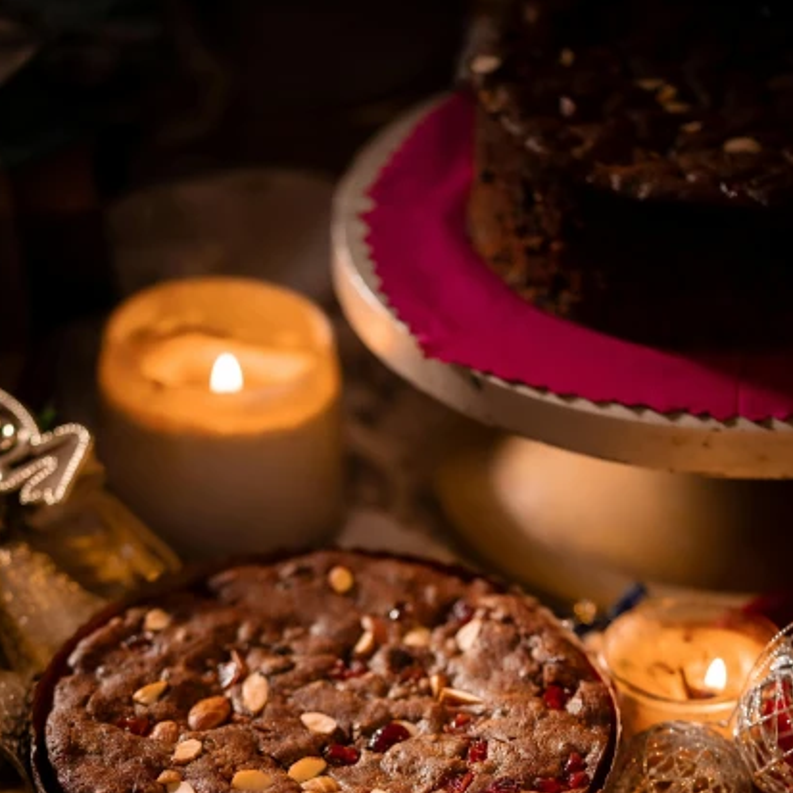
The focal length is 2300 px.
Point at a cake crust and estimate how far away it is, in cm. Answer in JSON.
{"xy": [331, 724], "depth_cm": 78.7}
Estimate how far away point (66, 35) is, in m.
0.99
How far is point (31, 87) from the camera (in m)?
0.99
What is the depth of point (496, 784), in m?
0.76
